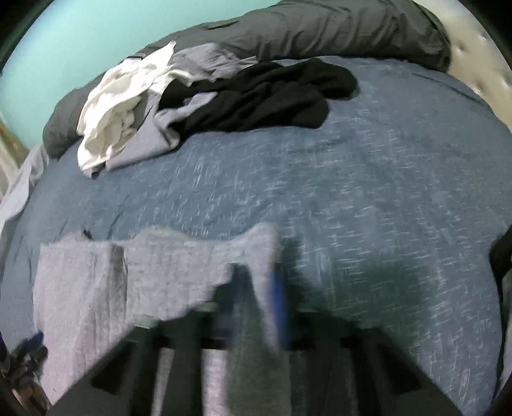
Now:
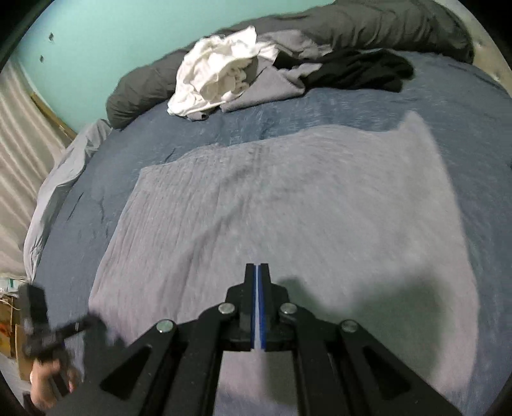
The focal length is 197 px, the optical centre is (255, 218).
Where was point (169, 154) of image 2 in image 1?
[63, 225]
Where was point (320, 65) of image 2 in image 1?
[214, 95]
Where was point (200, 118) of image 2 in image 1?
[91, 177]
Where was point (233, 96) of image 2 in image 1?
[115, 151]
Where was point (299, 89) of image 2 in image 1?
[170, 142]
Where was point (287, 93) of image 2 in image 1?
[157, 149]
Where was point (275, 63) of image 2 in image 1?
[160, 101]
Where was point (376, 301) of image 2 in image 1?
out of view
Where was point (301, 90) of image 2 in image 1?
[175, 141]
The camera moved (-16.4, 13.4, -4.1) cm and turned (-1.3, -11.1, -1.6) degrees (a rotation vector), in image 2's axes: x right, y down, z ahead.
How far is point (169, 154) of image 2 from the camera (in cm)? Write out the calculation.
In image 1: (63, 225)
Lens distortion: too large to triangulate
Estimated depth ≈ 38.4 cm
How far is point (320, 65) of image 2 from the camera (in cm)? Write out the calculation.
In image 1: (214, 95)
Lens distortion: too large to triangulate
Estimated depth ≈ 34.2 cm
